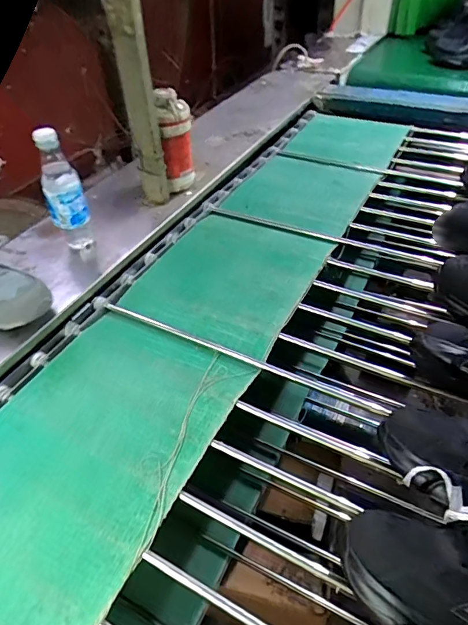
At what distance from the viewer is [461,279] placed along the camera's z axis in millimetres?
667

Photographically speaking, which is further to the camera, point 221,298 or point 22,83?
point 22,83

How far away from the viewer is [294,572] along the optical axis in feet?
2.891

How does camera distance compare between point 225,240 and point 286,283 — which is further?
point 225,240

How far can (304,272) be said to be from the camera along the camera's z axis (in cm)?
78.1

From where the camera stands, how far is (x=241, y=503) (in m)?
0.836

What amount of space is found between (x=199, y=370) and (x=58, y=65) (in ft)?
5.258

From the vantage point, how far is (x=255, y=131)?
120.0 centimetres

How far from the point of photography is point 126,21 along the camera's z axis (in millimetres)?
704

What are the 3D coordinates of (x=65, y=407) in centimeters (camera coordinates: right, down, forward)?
(-22.7, 12.8, 59.6)

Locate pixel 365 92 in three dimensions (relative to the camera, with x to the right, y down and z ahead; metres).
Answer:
(0.458, -0.763, 1.542)

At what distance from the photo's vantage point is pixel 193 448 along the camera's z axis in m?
0.535

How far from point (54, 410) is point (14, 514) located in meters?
0.137

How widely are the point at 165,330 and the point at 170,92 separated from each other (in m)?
0.476

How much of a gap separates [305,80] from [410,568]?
63.34 inches

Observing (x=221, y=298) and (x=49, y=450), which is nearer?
(x=49, y=450)

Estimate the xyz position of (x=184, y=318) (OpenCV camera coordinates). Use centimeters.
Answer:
(-8.2, 1.0, 72.3)

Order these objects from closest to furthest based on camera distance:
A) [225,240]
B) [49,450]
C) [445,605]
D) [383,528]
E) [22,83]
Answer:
[445,605] < [383,528] < [49,450] < [225,240] < [22,83]

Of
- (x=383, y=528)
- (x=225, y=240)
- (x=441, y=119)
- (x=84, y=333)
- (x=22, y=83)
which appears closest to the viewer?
(x=383, y=528)

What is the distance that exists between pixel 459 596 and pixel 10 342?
63.8cm

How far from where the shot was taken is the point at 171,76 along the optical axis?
1.025m

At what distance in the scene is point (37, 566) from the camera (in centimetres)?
45.9

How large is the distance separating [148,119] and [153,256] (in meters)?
0.246
